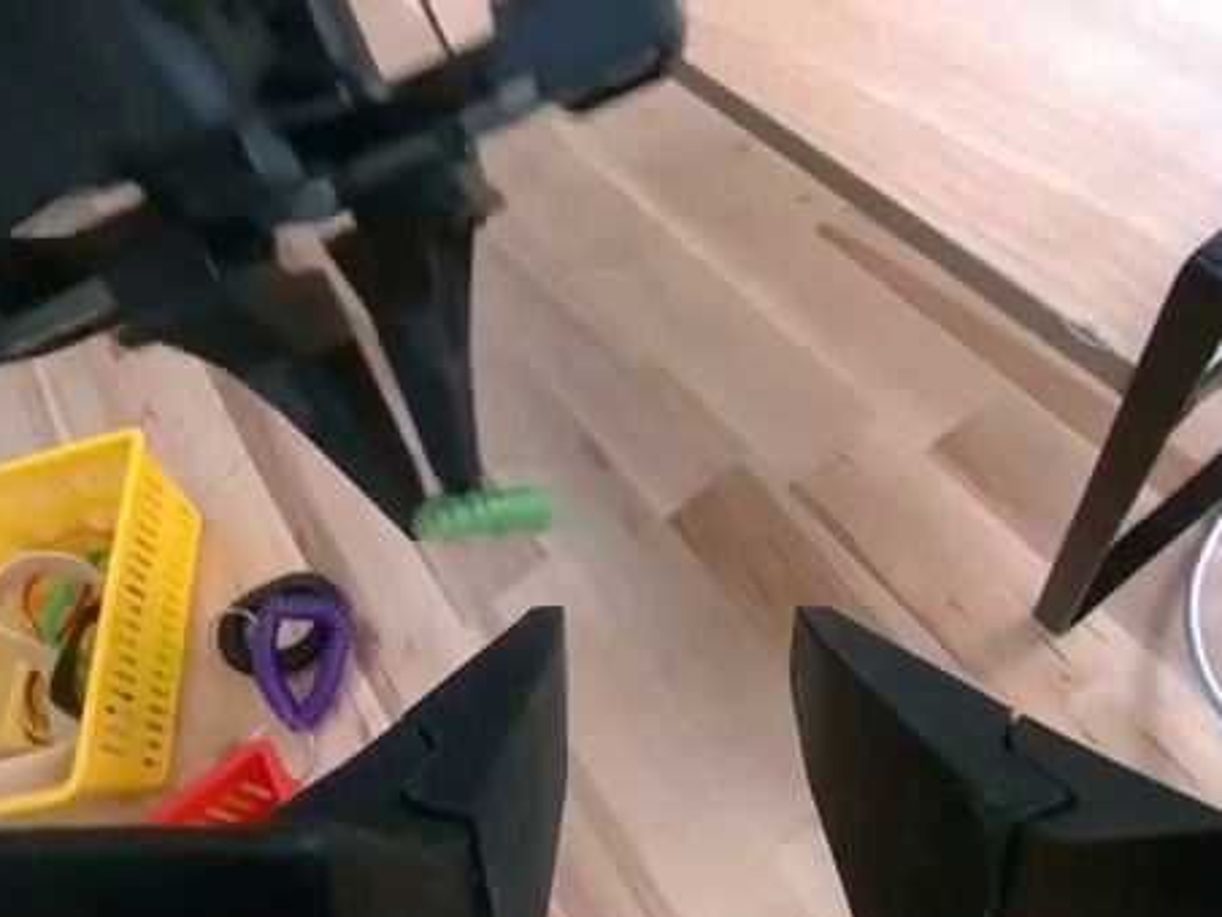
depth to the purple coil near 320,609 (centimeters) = 35
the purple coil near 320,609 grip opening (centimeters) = 4
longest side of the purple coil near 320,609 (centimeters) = 5
